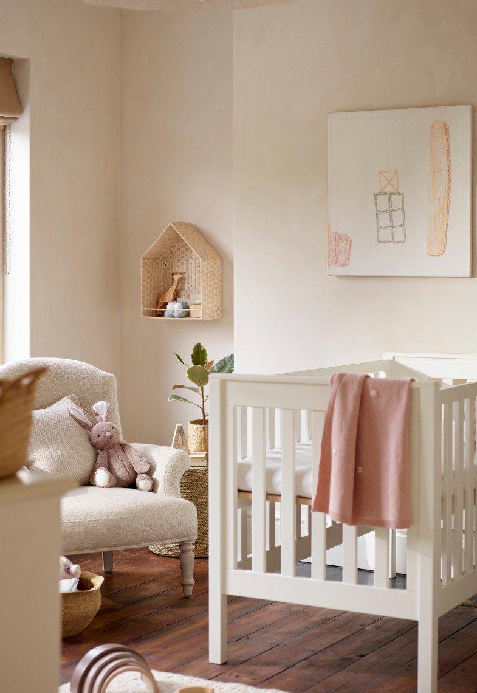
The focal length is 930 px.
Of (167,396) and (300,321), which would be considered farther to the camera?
(167,396)

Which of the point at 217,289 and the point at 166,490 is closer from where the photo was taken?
the point at 166,490

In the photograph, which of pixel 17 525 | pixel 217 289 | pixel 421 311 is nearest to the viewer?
pixel 17 525

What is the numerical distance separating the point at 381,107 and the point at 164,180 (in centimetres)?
148

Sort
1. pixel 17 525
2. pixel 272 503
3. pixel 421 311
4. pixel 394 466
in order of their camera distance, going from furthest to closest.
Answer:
pixel 421 311
pixel 272 503
pixel 394 466
pixel 17 525

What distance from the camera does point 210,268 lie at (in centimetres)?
437

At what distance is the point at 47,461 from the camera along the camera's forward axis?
126 inches

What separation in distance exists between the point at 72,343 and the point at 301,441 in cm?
168

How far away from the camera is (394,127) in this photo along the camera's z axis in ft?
11.1

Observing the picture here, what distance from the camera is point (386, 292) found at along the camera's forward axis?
3.46 meters

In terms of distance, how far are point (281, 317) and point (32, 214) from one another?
4.37ft

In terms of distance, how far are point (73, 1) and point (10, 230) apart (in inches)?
44.1

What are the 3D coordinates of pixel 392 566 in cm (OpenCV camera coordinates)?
(56, 80, 339)

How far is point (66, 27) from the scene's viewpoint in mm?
4369

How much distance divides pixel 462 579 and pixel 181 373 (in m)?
2.40

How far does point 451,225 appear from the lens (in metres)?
3.29

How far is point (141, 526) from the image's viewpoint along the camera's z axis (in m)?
2.98

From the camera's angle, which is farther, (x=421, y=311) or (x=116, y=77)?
(x=116, y=77)

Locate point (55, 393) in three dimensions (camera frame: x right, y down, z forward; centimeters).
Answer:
(-68, 17, 347)

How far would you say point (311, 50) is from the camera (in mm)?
3562

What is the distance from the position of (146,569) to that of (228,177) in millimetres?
1896

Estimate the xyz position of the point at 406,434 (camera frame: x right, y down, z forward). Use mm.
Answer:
(401, 211, 2224)

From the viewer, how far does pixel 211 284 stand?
4368mm
